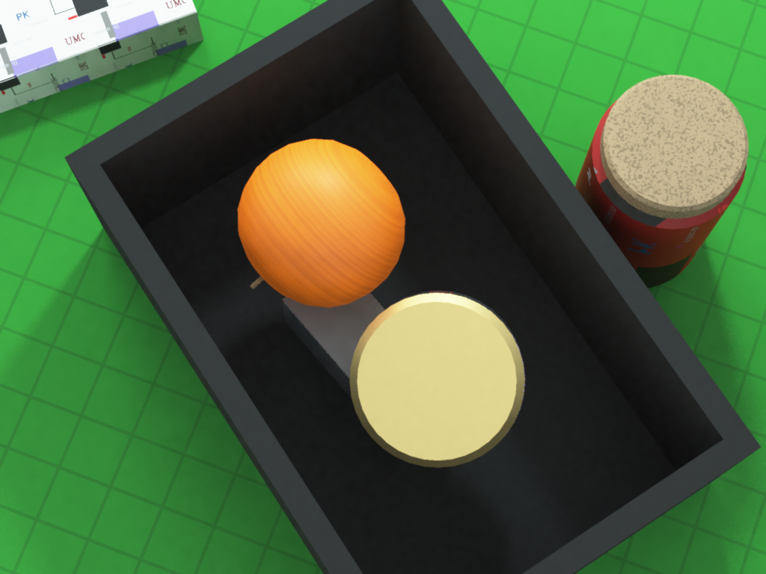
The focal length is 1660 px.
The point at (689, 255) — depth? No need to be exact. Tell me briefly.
I'd say 87 cm.
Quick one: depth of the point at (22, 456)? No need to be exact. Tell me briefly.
Approximately 89 cm.
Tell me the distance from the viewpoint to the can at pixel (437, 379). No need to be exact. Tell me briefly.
Estimated at 80 cm.
